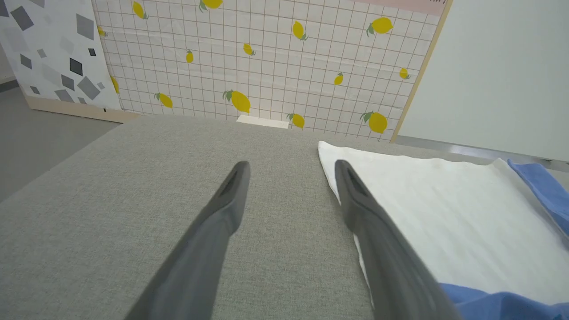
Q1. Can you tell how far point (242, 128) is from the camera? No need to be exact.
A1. about 43 cm

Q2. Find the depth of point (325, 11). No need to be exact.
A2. about 73 cm

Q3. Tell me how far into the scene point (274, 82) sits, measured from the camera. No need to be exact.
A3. about 89 cm

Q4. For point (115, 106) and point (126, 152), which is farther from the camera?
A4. point (115, 106)

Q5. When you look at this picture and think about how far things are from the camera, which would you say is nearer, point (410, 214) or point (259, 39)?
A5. point (410, 214)

